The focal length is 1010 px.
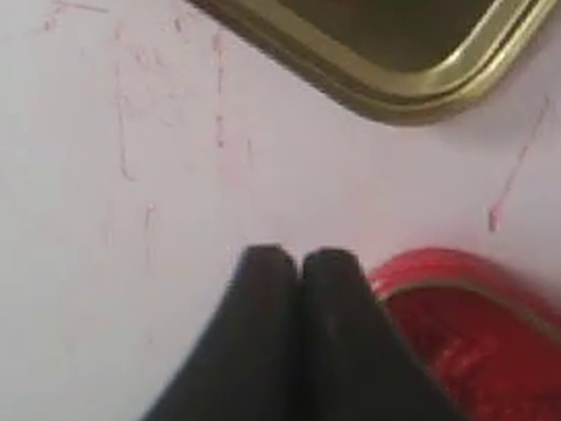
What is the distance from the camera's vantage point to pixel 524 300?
0.250 meters

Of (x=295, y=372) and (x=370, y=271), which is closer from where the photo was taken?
(x=295, y=372)

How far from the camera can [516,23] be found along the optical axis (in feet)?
0.768

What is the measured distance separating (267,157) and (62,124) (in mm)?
53

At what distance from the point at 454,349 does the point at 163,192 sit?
8.2 cm

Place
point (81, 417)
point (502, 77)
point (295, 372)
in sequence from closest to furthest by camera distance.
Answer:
point (295, 372) → point (502, 77) → point (81, 417)

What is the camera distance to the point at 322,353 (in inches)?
3.85

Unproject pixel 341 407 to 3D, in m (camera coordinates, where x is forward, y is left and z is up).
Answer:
(0.088, -0.005, -0.016)

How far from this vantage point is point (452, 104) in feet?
0.787

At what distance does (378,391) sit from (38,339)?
0.203 metres

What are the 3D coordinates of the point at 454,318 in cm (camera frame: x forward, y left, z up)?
(25.4, -4.3, -2.6)

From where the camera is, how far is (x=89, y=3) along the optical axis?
246 millimetres

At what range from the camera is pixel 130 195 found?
26.2 centimetres

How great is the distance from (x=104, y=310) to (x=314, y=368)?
18.3 centimetres

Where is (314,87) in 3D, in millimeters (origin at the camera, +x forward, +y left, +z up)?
(246, -8, 30)

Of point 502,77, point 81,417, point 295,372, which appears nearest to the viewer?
point 295,372

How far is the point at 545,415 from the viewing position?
0.855ft

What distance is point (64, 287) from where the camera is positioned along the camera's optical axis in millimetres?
272

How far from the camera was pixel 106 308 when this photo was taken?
0.273m

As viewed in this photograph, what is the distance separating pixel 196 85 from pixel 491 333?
9.4cm

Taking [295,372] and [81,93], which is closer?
[295,372]

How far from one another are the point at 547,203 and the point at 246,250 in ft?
0.248

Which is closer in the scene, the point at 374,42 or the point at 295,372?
the point at 295,372
